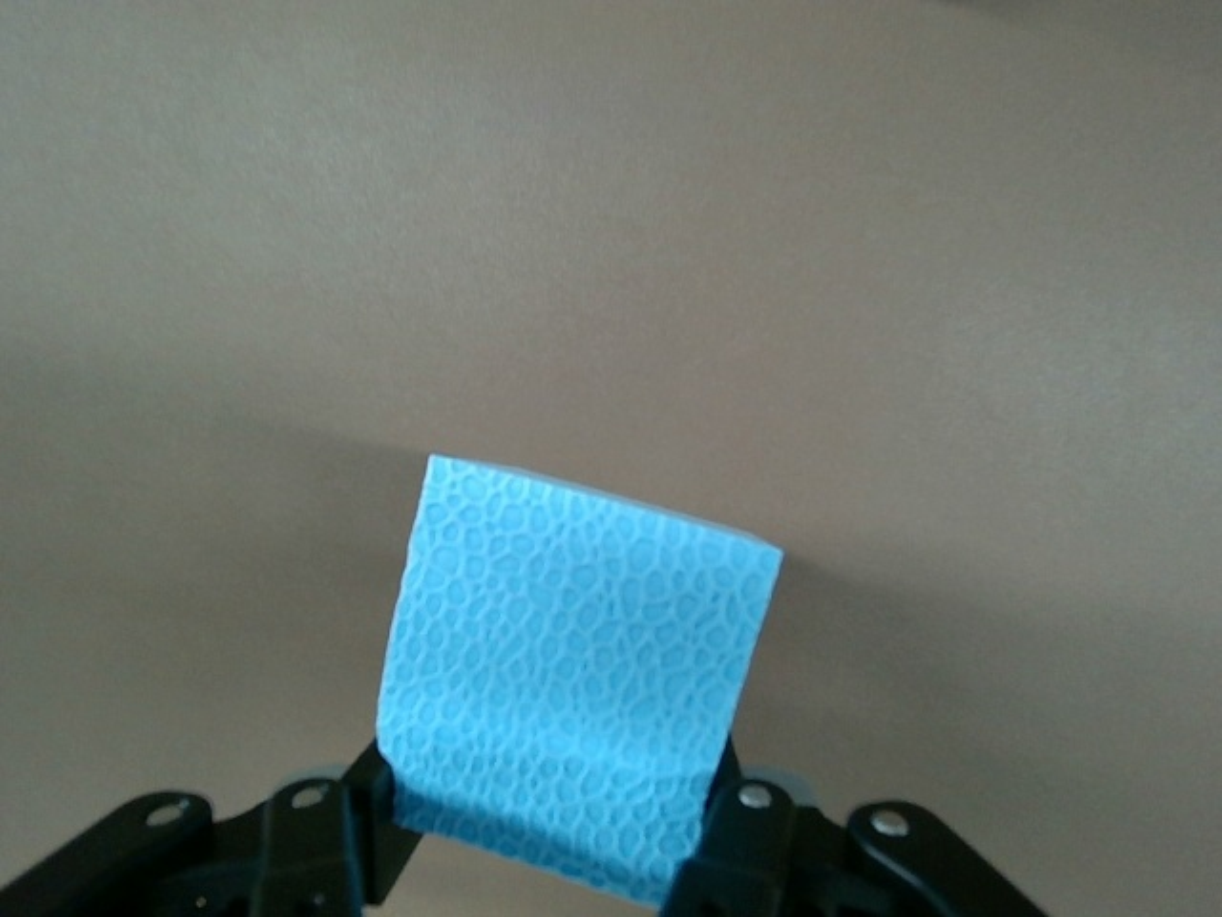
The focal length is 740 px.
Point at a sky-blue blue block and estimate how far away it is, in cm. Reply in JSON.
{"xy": [575, 631], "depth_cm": 11.6}
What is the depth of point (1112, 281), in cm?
19.7
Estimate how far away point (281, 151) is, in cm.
19.8
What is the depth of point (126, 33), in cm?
19.6
